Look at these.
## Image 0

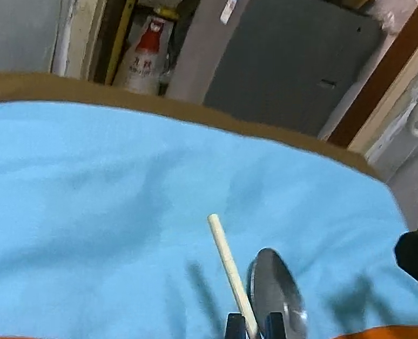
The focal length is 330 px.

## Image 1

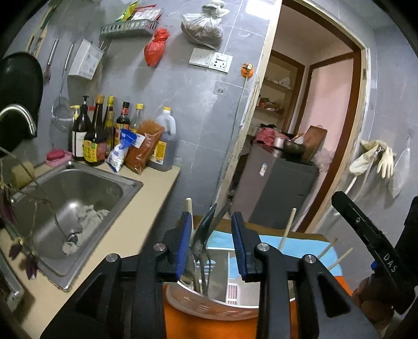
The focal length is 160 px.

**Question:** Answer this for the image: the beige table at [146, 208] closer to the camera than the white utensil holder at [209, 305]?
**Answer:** no

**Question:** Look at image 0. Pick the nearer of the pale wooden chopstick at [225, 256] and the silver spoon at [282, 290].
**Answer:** the pale wooden chopstick

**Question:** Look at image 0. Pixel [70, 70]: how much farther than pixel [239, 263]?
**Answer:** 16.0 inches

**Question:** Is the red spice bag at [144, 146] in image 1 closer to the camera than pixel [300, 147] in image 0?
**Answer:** no

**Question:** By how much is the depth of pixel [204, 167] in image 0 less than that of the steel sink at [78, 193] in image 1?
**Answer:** 9.9 inches

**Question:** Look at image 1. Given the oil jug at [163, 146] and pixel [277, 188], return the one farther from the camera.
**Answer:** pixel [277, 188]

